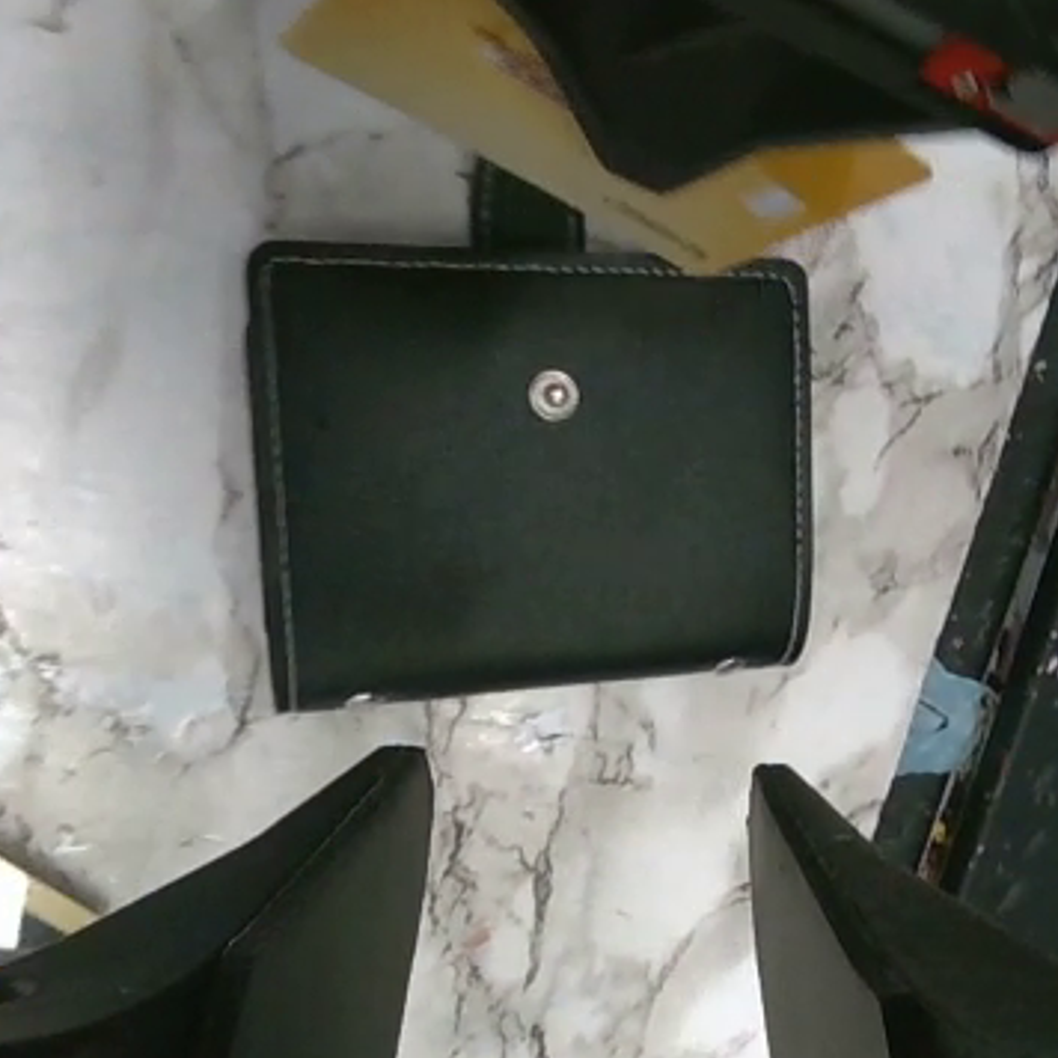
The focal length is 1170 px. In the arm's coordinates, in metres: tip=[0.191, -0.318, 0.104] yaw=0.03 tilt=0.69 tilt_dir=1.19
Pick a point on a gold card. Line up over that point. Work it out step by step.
Gold card: at (405, 25)
Where the gripper would land: (474, 654)
Error right in the picture ≈ -0.013 m
Error up in the picture ≈ 0.098 m
Picture right, in the arm's axes = (cos(yaw), sin(yaw)) = (cos(0.03), sin(0.03)) = (1.000, 0.030)
Picture up, in the arm's axes = (-sin(yaw), cos(yaw)) = (-0.030, 1.000)
Move = error right × picture right + error up × picture up = -0.013 × (1.000, 0.030) + 0.098 × (-0.030, 1.000) = (-0.016, 0.098) m
Target = tip + move = (0.191, -0.318) + (-0.016, 0.098) = (0.175, -0.220) m
Length of the move = √((-0.016)² + 0.098²) = 0.099 m
Lined up to begin with (within 0.02 m)? 0.099 ≥ 0.02, so no
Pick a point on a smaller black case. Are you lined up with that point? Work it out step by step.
Smaller black case: at (465, 542)
Where the gripper would land: (474, 654)
Error right in the picture ≈ -0.001 m
Error up in the picture ≈ 0.022 m
Picture right, in the arm's axes = (cos(yaw), sin(yaw)) = (cos(0.03), sin(0.03)) = (1.000, 0.030)
Picture up, in the arm's axes = (-sin(yaw), cos(yaw)) = (-0.030, 1.000)
Move = error right × picture right + error up × picture up = -0.001 × (1.000, 0.030) + 0.022 × (-0.030, 1.000) = (-0.002, 0.022) m
Target = tip + move = (0.191, -0.318) + (-0.002, 0.022) = (0.189, -0.296) m
Length of the move = √((-0.002)² + 0.022²) = 0.022 m
Lined up (within 0.02 m)? 0.022 ≥ 0.02, so no
